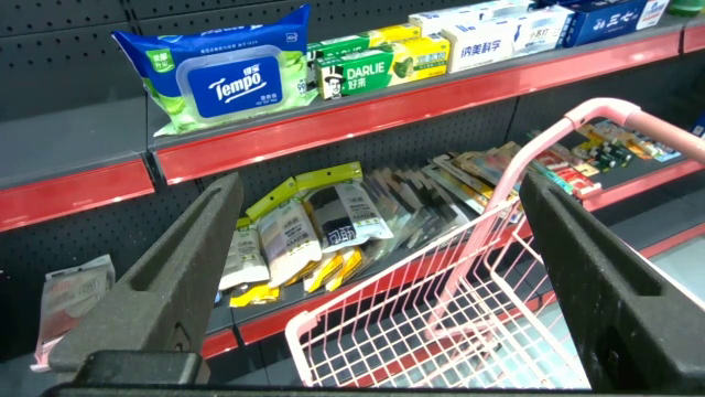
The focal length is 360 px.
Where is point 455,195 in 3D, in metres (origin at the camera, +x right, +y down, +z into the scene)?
(0.279, -0.001, 1.003)

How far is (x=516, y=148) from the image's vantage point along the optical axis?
1079 millimetres

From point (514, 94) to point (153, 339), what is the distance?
2.054 feet

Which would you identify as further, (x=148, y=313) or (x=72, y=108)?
(x=72, y=108)

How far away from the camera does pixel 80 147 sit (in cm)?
40.2

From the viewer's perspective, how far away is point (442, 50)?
523 mm

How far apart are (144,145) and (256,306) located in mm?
438

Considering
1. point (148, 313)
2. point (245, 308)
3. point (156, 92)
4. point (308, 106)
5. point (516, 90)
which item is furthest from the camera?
point (245, 308)

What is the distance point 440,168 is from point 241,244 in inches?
22.50

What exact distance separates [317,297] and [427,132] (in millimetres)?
506

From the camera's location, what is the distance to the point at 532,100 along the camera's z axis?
40.88 inches

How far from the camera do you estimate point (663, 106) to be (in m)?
1.257

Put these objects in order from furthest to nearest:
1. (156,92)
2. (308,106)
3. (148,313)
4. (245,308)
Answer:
1. (245,308)
2. (308,106)
3. (156,92)
4. (148,313)

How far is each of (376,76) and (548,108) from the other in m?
0.821

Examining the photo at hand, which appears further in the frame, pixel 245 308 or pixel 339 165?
pixel 339 165

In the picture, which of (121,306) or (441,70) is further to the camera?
(441,70)

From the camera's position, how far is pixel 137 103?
1.595 feet

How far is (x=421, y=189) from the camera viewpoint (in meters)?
0.990

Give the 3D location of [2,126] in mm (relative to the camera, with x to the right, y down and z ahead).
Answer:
(-433, -86, 441)

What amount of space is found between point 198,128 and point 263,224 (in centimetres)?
43.7

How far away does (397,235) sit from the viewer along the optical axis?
862 millimetres

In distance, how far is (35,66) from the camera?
1.787 ft

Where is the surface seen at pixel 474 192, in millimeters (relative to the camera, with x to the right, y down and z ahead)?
(338, -11, 1025)
